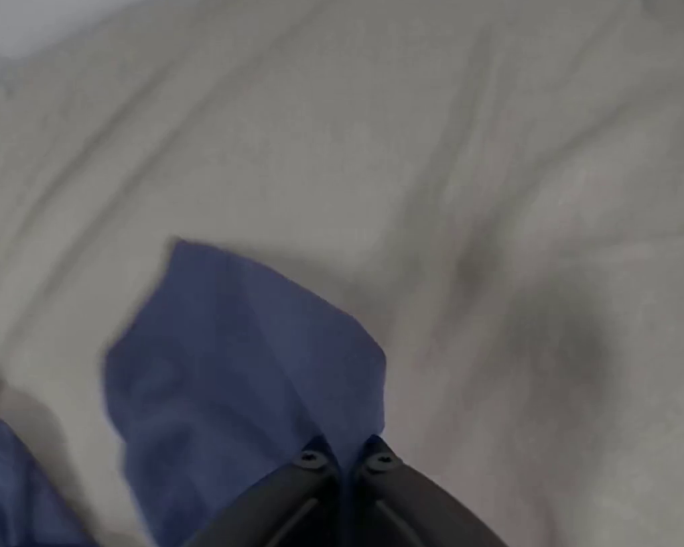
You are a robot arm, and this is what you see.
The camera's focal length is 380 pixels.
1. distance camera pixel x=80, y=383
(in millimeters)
191 mm
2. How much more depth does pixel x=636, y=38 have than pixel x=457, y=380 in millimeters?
89 mm
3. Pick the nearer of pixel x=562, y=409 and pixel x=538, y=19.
pixel x=562, y=409
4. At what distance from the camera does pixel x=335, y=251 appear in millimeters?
200 mm
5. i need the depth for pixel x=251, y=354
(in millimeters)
172 mm
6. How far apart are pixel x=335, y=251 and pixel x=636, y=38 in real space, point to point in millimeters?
360 mm
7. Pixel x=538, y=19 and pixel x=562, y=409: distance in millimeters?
353 mm
